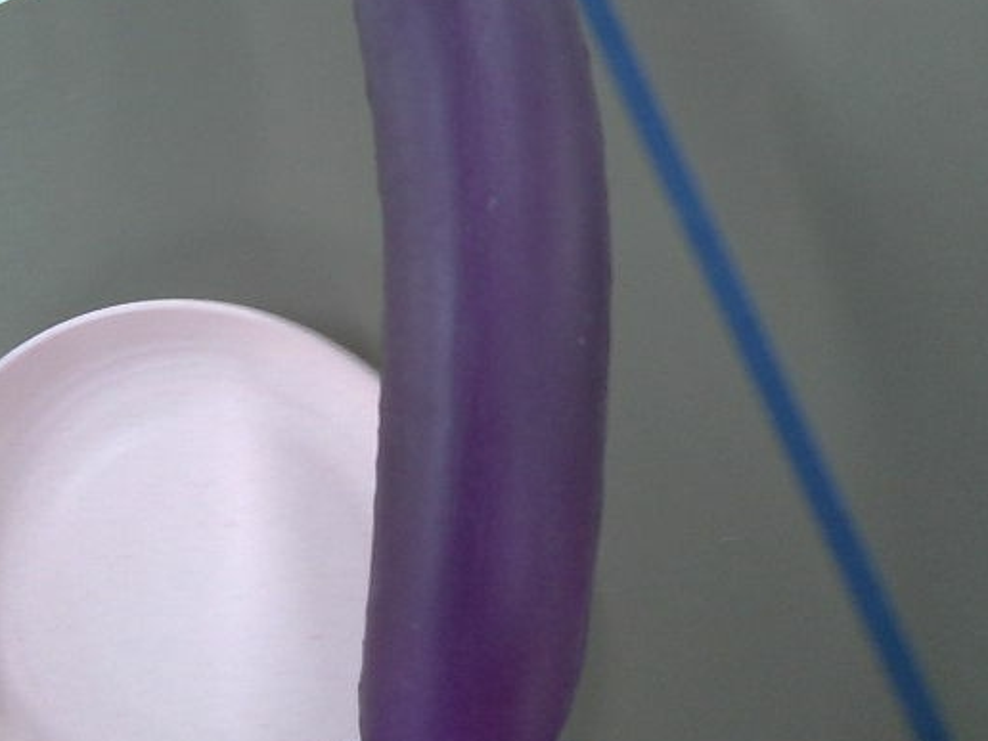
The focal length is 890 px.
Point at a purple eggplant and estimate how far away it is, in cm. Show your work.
Location: (475, 56)
Edges: (386, 311), (608, 308)
Span in pixels = sqrt((608 - 386)^2 + (311 - 308)^2) = 222 px
Actual span: about 2.6 cm
Distance = focal length * actual span / span in pixels = 890 * 2.6 / 222 = 10.4 cm
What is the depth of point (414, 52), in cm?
10.3
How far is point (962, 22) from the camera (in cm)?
27.9
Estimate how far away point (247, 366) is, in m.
0.29
